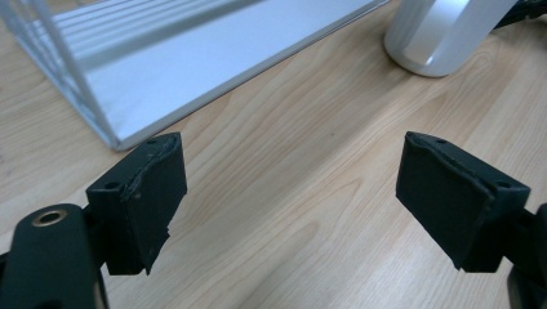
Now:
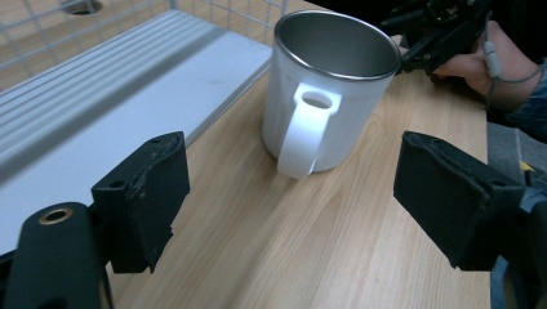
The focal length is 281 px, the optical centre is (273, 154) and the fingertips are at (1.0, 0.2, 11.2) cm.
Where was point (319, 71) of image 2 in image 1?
out of view
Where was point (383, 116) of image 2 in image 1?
[494, 55]
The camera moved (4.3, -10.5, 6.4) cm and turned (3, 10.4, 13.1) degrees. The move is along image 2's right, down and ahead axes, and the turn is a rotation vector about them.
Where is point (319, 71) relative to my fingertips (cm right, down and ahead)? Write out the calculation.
Match in image 1: out of view, so can't triangulate
Depth by eye ≈ 16.9 cm
Right of the camera = (x - centre x) × depth / focal length = (319 - 273) × 16.9 / 281 = 2.8 cm
Down from the camera = (y - centre y) × depth / focal length = (71 - 154) × 16.9 / 281 = -5.0 cm
Offset = (right, down, depth) - fingertips = (2.8, -5.0, 16.9) - (1.0, 0.2, 11.2) = (1.8, -5.2, 5.7) cm
Would the fingertips close on that exact spot? no
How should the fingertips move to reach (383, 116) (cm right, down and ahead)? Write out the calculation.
Match in image 1: (494, 55)
Lens distortion: small
Corrected for the turn = (494, 55) rotated by (-3, -10.4, -13.1) degrees = (396, 44)
Parallax in y = 44 - 116 = -72 px
Pixels from centre = 44 - 154 = -110 px
Depth = (focal length × move down - pixels from centre × move ahead) / parallax = (281 × (-10.5) - (-110) × 6.4) / (-72) = (-2950.5 - (-704)) / (-72) = -2246.5 / (-72) = 31.2 cm
Right of the camera = (x - centre x) × depth / focal length = (383 - 273) × 31.2 / 281 = 12.2 cm
Down from the camera = (y - centre y) × depth / focal length = (116 - 154) × 31.2 / 281 = -4.2 cm
Offset = (right, down, depth) - fingertips = (12.2, -4.2, 31.2) - (1.0, 0.2, 11.2) = (11.2, -4.4, 20.0) cm
Would the fingertips close on that exact spot? no
